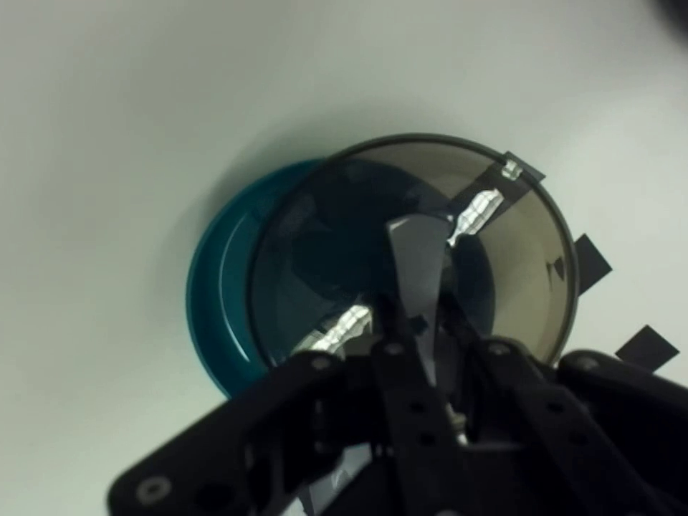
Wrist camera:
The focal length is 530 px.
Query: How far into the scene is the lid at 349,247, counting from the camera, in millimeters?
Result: 185 millimeters
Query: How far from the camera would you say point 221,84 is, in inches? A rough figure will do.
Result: 8 inches
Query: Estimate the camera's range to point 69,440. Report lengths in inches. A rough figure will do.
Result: 9 inches
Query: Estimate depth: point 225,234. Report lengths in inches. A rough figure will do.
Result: 8 inches
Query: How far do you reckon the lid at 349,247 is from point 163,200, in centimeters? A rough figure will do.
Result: 8 centimeters
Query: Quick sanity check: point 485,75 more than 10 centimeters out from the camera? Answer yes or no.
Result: Yes
